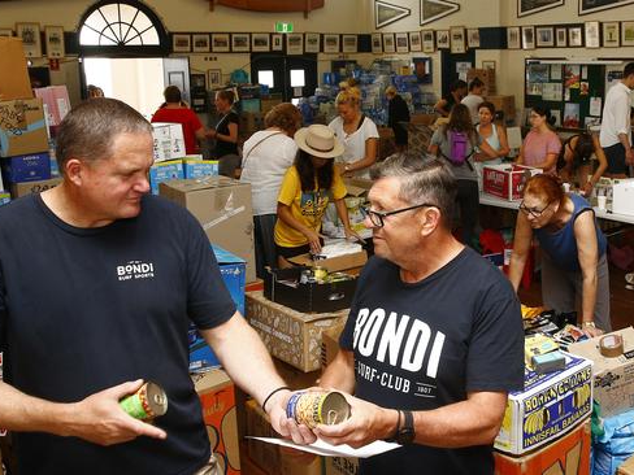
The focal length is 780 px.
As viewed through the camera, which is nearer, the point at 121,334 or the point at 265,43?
the point at 121,334

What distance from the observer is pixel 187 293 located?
193 centimetres

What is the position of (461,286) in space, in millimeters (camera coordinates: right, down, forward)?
(369, 124, 1972)

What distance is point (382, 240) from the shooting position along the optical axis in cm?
207

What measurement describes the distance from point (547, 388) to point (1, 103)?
3613 millimetres

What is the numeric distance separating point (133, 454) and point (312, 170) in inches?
120

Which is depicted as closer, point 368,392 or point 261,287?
point 368,392

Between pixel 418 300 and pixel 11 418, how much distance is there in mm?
1000

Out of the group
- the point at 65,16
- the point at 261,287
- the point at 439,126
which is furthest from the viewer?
the point at 65,16

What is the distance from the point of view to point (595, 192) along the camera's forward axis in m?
6.25

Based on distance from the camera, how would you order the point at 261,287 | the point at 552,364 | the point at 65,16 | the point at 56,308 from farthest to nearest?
the point at 65,16, the point at 261,287, the point at 552,364, the point at 56,308

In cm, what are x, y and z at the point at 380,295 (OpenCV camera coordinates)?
(17, 16, 213)

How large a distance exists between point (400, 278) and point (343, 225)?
3.08 metres

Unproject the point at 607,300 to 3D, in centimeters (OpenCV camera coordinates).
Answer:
(146, 32, 387)

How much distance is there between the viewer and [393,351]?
6.59ft

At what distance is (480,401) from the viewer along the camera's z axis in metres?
1.84

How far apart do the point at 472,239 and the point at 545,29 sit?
5.03 metres

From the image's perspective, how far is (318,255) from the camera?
455 centimetres

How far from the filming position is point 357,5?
45.3 ft

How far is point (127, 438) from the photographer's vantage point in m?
1.57

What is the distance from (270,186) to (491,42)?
24.8 ft

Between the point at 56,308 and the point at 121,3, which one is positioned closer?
the point at 56,308

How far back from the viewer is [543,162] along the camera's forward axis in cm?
695
